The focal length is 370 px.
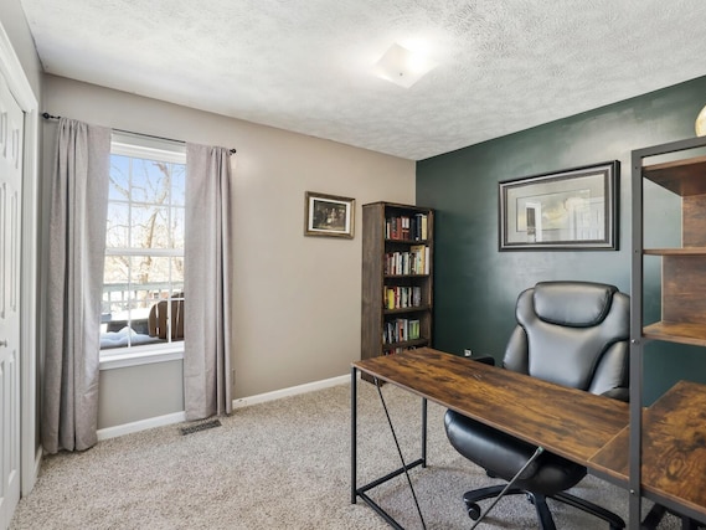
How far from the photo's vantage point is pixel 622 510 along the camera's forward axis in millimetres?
1735

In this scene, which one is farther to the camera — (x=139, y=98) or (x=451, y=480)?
(x=139, y=98)

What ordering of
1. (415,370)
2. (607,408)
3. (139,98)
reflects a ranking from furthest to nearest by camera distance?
(139,98) → (415,370) → (607,408)

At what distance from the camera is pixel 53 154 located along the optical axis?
93.7 inches

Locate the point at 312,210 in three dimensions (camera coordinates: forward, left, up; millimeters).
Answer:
(3468, 379, 515)

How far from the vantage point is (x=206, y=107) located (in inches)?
112

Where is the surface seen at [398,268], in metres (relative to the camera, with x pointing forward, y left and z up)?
(3.81, -0.49, -0.04)

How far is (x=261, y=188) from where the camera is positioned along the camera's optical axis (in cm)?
319

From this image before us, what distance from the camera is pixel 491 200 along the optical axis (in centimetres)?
342

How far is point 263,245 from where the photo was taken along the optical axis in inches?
127

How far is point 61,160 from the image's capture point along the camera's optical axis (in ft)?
7.75

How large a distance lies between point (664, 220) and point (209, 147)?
10.8 ft

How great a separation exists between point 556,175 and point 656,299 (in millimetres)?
1174

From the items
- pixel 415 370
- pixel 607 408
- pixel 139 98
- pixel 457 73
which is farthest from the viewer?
pixel 139 98

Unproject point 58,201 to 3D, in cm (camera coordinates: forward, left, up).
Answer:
(236, 183, 39)

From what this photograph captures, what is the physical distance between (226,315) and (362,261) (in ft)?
4.96

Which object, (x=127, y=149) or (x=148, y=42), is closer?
(x=148, y=42)

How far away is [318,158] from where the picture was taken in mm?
3514

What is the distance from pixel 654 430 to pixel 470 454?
67 cm

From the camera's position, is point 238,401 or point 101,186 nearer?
point 101,186

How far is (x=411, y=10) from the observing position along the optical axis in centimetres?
170

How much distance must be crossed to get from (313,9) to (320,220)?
6.47 ft

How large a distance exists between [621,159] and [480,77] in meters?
1.25
